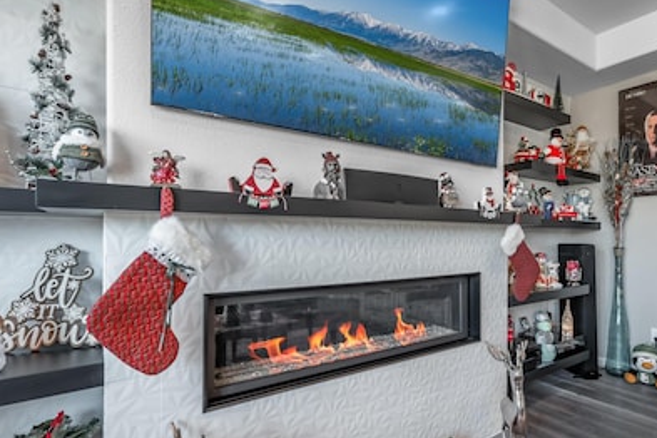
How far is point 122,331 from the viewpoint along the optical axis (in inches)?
47.1

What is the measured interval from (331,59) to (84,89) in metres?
0.95

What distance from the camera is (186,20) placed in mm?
1434

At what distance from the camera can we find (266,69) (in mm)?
1561

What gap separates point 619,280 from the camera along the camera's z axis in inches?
116

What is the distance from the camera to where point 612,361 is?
2.91 metres

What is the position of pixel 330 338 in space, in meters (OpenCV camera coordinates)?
(0.03, 0.58, 1.80)

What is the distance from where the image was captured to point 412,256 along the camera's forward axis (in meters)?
1.89

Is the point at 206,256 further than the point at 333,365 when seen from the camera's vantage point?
No

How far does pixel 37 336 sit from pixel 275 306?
783 millimetres

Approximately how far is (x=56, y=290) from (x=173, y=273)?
48 centimetres

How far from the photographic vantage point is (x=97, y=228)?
1.53 meters

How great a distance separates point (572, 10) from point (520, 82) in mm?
684

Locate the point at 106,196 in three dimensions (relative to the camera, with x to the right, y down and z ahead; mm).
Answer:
(-631, -60, 1191)

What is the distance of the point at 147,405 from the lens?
128cm

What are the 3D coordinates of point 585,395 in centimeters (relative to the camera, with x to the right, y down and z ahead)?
(198, 135, 257)

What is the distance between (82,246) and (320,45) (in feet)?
3.99

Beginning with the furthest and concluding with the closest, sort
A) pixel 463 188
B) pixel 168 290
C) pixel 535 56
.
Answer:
pixel 535 56 → pixel 463 188 → pixel 168 290

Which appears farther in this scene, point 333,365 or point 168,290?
point 333,365

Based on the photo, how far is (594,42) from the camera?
2.94 m

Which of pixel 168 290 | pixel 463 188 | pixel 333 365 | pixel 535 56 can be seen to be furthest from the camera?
pixel 535 56

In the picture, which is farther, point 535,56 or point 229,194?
point 535,56

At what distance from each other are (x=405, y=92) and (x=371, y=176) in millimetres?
493
